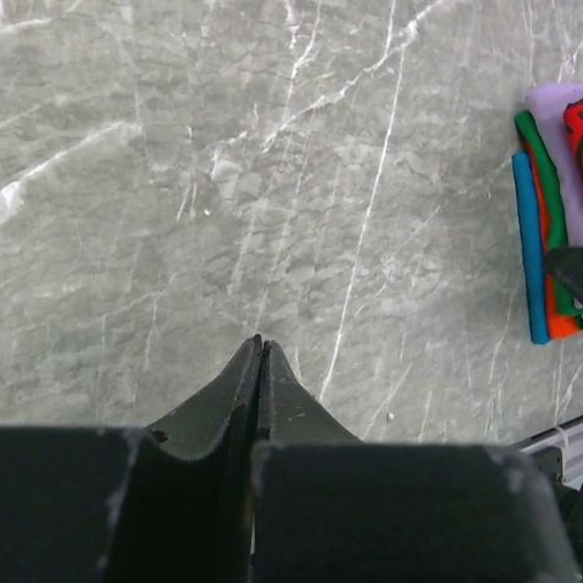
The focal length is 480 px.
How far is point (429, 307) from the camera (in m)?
0.457
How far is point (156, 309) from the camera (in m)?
0.315
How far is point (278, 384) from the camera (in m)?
0.105
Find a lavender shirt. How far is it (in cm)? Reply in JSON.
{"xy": [547, 102], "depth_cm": 49.2}
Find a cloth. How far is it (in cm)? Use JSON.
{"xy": [520, 160], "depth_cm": 52.7}
